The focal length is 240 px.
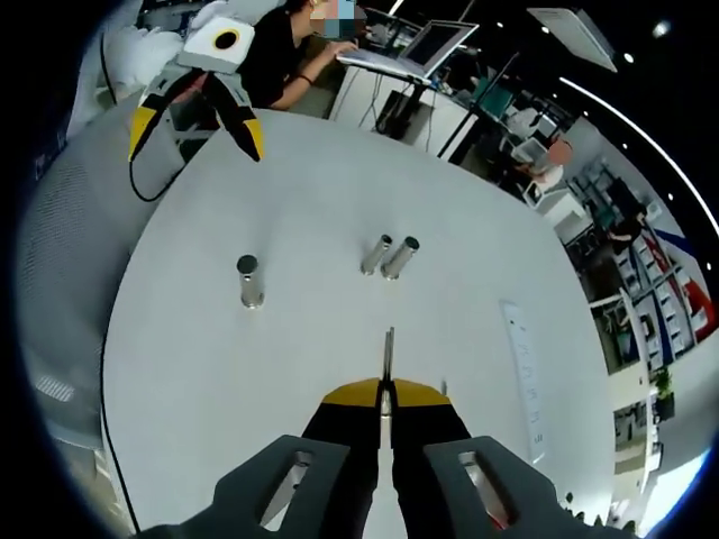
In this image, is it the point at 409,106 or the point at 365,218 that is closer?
the point at 365,218

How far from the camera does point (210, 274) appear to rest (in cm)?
21.4

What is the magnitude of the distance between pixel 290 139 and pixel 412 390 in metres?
0.464

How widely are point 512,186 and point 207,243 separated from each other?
2.860 metres

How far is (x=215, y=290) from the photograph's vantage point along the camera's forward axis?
0.209 metres

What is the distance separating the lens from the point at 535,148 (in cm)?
228.5

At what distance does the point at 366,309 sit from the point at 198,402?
0.208m

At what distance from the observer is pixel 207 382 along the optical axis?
6.38 inches

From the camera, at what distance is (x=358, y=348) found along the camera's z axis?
0.242 metres

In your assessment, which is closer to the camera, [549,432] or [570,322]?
[549,432]

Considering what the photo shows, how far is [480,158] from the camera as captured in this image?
9.011 feet

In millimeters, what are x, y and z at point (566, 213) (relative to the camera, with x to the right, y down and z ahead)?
(2778, -878, 2525)

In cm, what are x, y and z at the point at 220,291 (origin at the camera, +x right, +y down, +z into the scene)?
(-16.0, 1.7, 21.1)

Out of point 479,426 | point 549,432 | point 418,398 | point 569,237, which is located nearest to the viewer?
point 418,398

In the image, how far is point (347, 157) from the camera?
41.9cm

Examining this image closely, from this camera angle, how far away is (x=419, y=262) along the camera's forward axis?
0.343 m

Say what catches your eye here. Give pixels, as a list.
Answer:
- laptop [420, 45]
- thin cotter pin [390, 357]

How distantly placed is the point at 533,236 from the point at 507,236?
0.624 feet
